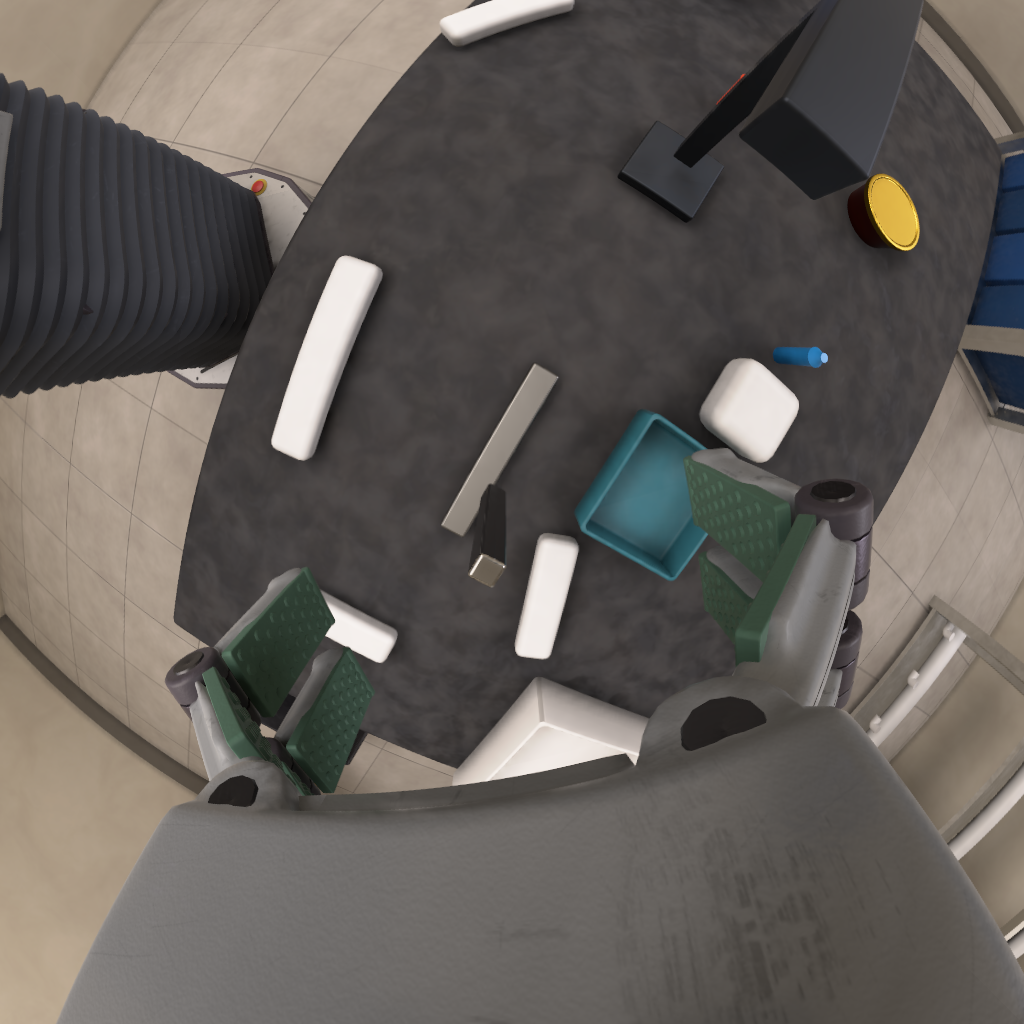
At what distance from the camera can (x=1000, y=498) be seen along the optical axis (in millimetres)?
1327

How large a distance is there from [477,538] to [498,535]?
1.1 centimetres

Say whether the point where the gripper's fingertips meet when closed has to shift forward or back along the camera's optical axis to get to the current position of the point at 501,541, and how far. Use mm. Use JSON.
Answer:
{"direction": "forward", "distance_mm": 95}

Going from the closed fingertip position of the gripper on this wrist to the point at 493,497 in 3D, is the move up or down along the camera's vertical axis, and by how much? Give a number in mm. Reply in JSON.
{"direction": "up", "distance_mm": 33}

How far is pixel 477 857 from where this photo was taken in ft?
0.089

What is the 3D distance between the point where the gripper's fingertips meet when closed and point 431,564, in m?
0.392

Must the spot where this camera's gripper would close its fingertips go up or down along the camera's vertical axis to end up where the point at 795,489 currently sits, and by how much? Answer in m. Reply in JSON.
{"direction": "up", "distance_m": 0.028}

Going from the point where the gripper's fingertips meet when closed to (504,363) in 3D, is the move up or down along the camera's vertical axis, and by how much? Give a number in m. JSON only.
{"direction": "up", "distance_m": 0.174}

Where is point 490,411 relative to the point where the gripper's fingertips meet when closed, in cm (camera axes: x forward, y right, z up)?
(32.3, -2.2, 12.7)

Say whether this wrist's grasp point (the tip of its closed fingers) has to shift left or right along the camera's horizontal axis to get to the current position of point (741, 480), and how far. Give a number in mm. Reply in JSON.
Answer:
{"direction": "right", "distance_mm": 50}

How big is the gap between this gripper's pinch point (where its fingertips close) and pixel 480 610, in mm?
413

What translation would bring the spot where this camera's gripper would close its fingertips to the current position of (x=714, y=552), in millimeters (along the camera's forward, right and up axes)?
(-9, 58, 12)

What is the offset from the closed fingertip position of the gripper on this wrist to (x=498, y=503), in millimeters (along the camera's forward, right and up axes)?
(149, -8, 29)

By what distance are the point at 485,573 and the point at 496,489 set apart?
0.111 meters

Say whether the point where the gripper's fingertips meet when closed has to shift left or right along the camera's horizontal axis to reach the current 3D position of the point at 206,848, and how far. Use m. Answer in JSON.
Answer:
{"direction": "left", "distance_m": 0.032}

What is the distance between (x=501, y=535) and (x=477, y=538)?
13 mm

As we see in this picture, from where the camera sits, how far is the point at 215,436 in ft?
1.473

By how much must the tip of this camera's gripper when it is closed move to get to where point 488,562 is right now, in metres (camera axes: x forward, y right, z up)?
(0.071, -0.010, 0.001)

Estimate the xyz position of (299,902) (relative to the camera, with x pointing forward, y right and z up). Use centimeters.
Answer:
(2.4, -1.8, -3.3)

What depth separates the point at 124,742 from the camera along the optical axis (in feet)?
5.348
